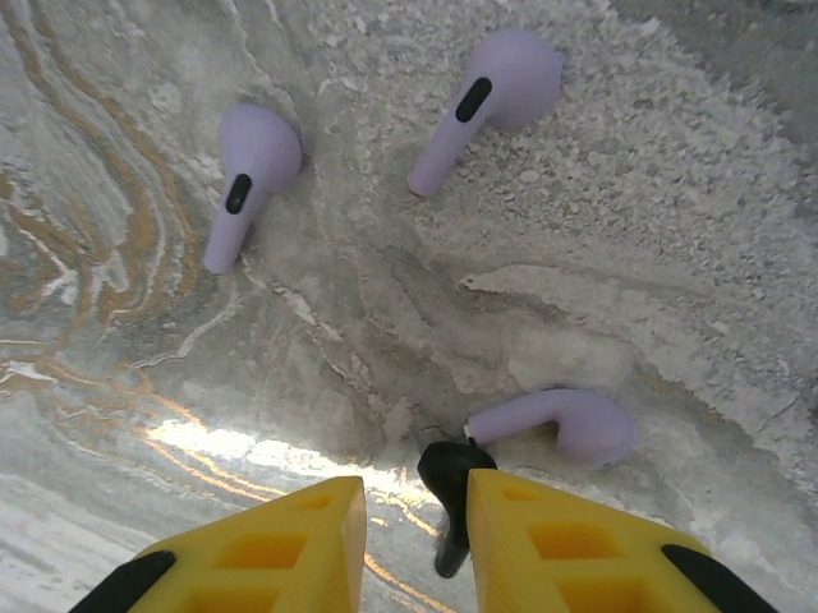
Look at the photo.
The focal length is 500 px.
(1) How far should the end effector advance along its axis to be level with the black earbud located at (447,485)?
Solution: 8 mm.
